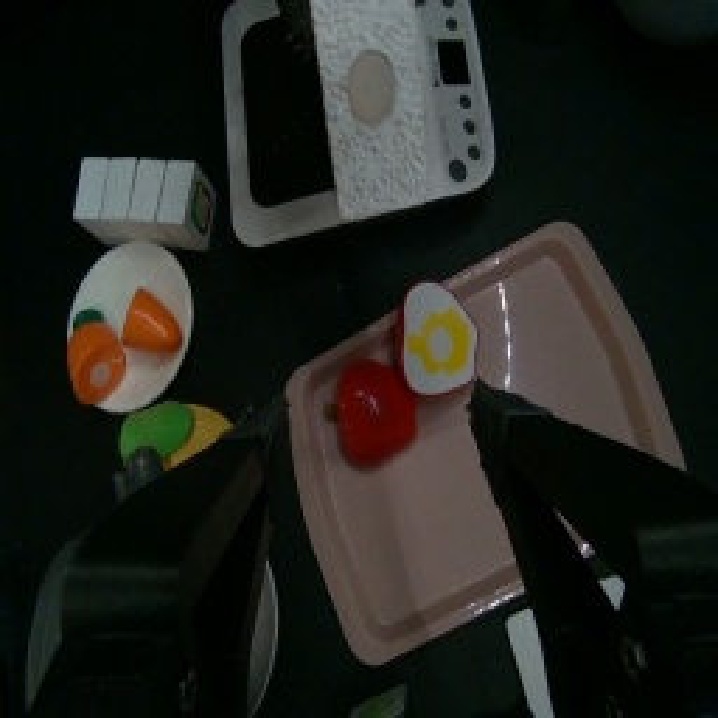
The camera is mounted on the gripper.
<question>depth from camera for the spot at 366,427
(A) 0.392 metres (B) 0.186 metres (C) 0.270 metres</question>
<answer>C</answer>
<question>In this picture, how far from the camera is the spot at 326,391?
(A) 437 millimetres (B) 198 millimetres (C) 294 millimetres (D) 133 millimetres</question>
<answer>C</answer>
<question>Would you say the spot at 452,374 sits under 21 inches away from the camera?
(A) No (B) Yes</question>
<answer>B</answer>
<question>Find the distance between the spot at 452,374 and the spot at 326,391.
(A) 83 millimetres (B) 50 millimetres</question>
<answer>A</answer>
